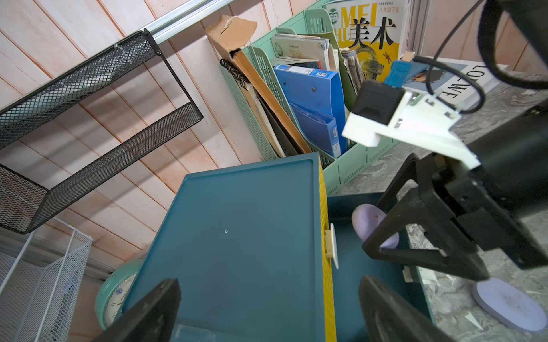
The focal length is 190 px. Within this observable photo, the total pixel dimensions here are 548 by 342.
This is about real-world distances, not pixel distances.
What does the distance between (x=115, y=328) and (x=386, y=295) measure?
0.334ft

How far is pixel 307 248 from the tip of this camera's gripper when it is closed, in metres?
0.073

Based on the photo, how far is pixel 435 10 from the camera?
56.9 centimetres

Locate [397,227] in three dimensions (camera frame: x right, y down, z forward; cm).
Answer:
(11.1, 4.3, 16.6)

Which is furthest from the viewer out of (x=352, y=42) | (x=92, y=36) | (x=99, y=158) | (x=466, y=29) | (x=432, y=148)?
(x=466, y=29)

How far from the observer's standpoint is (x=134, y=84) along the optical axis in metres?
0.391

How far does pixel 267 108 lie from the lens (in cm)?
30.7

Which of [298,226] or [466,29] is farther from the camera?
[466,29]

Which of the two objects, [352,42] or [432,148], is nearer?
[432,148]

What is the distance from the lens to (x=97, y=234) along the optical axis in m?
0.495

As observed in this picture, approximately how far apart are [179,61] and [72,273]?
44.6cm

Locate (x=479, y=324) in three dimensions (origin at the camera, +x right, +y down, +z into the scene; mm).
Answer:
(273, 182, 247)

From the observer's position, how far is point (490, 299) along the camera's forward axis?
9.54 inches

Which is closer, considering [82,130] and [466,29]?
[82,130]

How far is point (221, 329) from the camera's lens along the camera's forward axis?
0.483ft

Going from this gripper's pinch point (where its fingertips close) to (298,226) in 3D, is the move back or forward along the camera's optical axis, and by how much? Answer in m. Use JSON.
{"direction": "forward", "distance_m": 0.081}

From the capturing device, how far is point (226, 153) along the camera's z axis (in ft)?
1.819

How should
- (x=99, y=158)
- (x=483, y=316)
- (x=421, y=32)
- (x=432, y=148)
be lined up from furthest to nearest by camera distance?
(x=421, y=32)
(x=99, y=158)
(x=483, y=316)
(x=432, y=148)

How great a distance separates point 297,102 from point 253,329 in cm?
36.8

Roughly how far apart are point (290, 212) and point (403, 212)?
0.312 feet

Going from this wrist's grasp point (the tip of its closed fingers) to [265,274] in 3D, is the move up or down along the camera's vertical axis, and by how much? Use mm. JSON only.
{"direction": "down", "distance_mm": 28}

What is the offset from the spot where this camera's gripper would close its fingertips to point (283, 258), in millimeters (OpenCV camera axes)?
(12, 17, 68)

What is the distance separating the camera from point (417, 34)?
0.626m

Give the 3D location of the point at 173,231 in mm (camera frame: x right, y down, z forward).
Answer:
(-114, 64, 229)

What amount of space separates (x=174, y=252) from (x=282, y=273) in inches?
4.99

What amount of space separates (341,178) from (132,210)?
533mm

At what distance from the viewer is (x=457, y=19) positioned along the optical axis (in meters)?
0.544
